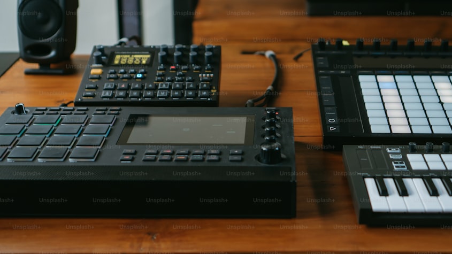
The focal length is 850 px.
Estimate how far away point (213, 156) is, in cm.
104.3
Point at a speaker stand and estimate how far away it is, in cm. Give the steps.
Position in the image: (50, 70)
Edges: (24, 70), (74, 69)
Size in the image = √((74 − 24)² + (70 − 69)²) = 50 px
Actual size ≈ 8.4 cm
Distance = focal length × actual size ÷ size in the image = 850 × 8.4 ÷ 50 = 142.8 cm
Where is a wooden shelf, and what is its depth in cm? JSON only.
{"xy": [306, 28], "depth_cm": 219.1}
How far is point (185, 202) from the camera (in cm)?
102.2
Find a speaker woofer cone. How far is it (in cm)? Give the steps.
Position in the image: (39, 17)
Edges: (21, 3), (57, 30)
Size in the image = √((57 − 21)² + (30 − 3)²) = 45 px
Actual size ≈ 7.4 cm
Distance = focal length × actual size ÷ size in the image = 850 × 7.4 ÷ 45 = 139.8 cm
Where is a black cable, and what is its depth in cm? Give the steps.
Position in the image: (271, 86)
Edges: (261, 106), (273, 51)
Size in the image = √((273 − 261)² + (106 − 51)²) = 56 px
Actual size ≈ 8.7 cm
Distance = focal length × actual size ÷ size in the image = 850 × 8.7 ÷ 56 = 132.1 cm
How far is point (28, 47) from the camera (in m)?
1.405
